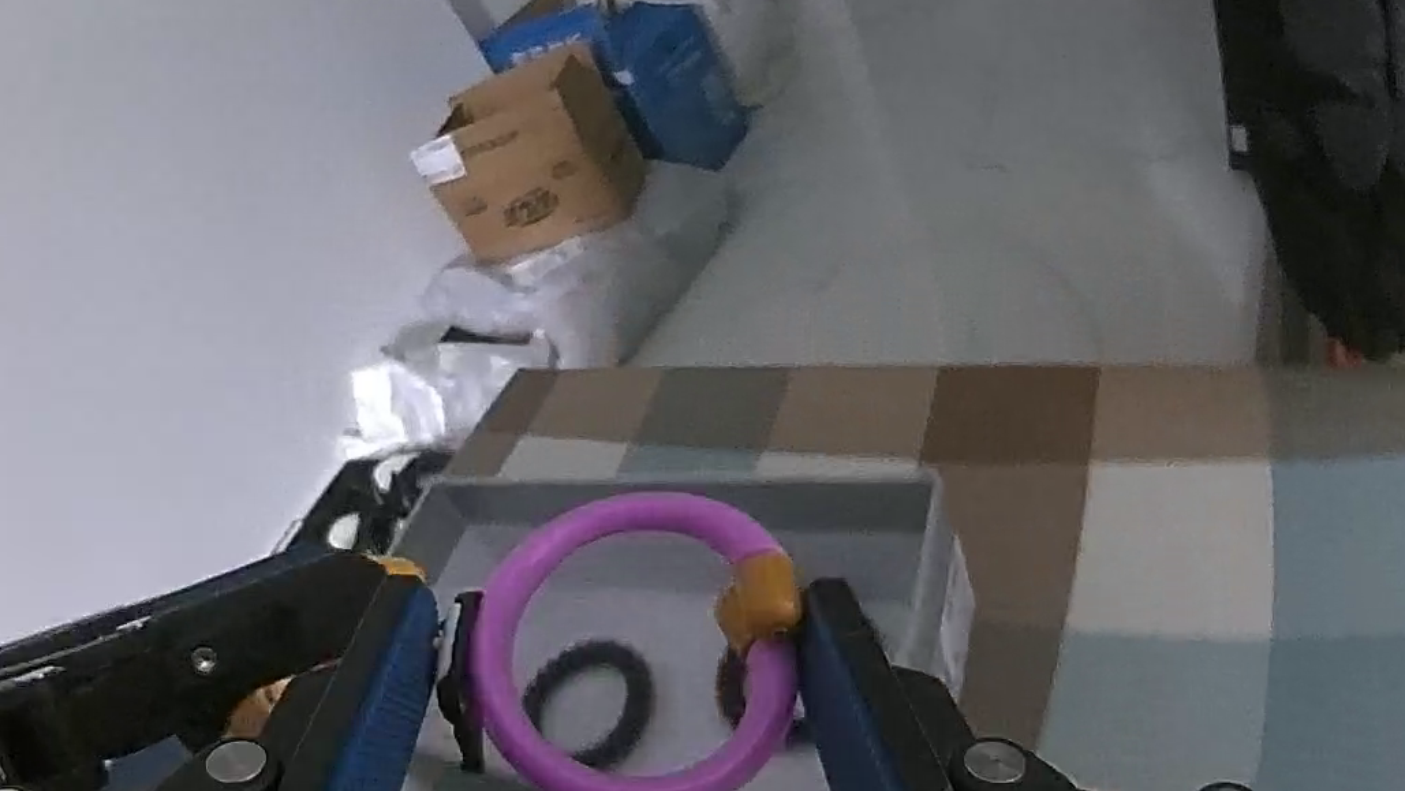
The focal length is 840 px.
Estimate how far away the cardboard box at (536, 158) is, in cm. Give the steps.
Real size ≈ 29.0 cm
Edges: (441, 206), (620, 116)
Apparent size = √((620 - 441)² + (206 - 116)²) = 200 px
Depth = focal length · real size / apparent size = 840 · 29.0 / 200 = 121.8 cm
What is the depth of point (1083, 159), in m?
1.01
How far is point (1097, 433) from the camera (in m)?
0.25
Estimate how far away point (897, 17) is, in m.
1.60
